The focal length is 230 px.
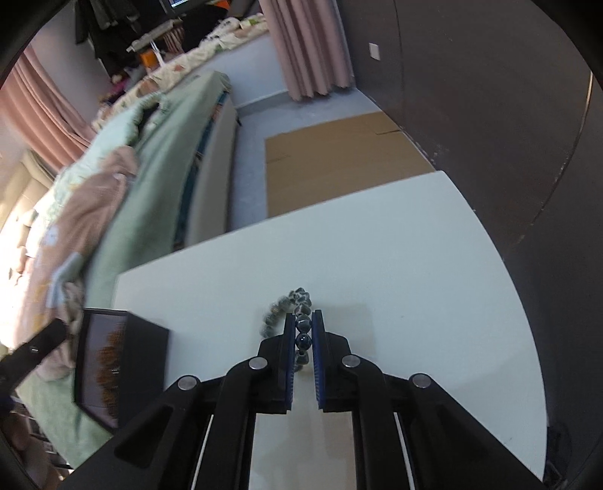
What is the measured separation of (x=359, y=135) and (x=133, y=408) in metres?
1.192

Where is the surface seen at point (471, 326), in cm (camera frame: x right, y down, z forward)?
(12.7, 5.1, 13.3)

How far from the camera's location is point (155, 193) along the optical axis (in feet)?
1.343

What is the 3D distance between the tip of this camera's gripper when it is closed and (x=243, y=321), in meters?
0.079

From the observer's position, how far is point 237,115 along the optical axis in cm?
136.3

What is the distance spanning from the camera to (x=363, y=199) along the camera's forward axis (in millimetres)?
214

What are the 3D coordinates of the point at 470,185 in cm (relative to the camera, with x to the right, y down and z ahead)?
(54.7, -23.7, 57.5)

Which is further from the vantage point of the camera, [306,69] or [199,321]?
[306,69]

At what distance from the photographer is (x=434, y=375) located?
128mm

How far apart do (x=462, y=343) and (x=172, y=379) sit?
9.82 inches

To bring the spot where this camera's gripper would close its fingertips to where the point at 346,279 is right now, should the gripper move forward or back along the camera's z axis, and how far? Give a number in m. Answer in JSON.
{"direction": "forward", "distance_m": 0.053}

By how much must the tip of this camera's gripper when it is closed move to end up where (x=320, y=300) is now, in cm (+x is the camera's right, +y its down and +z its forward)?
(1.4, -0.4, 5.0)

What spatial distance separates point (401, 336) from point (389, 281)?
44 mm

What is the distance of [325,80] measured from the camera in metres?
1.145

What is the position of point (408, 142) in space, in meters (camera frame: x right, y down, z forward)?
(0.488, -0.527, 0.879)

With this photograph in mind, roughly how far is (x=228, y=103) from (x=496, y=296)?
1.490 meters

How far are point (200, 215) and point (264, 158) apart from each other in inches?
24.37

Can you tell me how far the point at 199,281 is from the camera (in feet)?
0.722

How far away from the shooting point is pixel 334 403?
67 mm

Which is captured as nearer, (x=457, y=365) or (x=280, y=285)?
(x=457, y=365)

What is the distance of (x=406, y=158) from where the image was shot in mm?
836

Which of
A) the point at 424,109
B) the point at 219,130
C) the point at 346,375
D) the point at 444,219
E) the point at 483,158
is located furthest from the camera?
the point at 219,130

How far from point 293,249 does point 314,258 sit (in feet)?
0.073

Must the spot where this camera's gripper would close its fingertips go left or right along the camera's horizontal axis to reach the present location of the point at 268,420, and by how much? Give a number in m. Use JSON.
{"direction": "left", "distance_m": 0.025}

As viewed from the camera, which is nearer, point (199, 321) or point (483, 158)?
point (199, 321)

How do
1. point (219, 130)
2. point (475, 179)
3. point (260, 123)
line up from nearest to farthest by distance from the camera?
1. point (475, 179)
2. point (219, 130)
3. point (260, 123)

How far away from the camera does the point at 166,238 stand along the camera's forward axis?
420 mm
